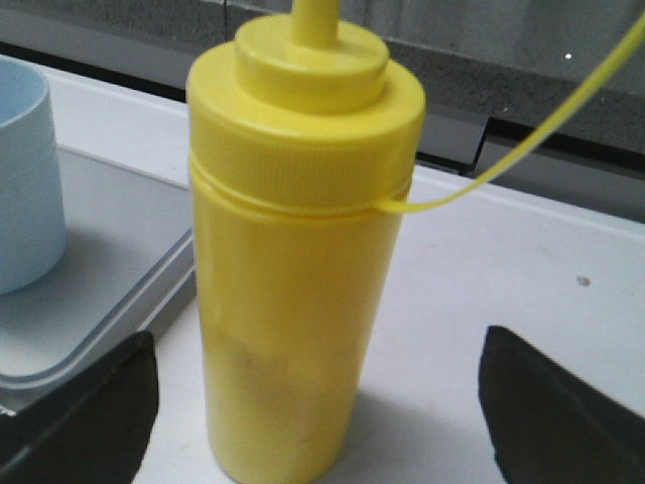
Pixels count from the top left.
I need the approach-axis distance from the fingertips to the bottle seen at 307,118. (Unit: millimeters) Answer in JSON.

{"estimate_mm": 11}

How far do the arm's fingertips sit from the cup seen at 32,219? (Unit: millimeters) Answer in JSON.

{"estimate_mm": 156}

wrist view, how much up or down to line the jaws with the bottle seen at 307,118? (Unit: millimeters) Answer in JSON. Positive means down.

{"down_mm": -56}

